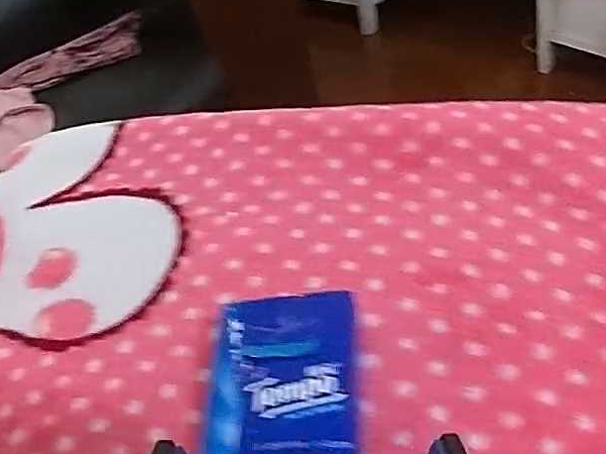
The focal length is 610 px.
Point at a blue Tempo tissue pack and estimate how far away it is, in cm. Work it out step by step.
Pixel: (284, 403)
Endpoints: (208, 397), (355, 390)
Span in the image = √((355 - 208)² + (397 - 390)²) = 147 px
Physical span ≈ 5.2 cm
Depth = focal length · physical span / span in the image = 610 · 5.2 / 147 = 21.6 cm
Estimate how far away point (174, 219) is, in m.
0.328
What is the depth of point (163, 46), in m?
0.842
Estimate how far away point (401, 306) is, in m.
0.260
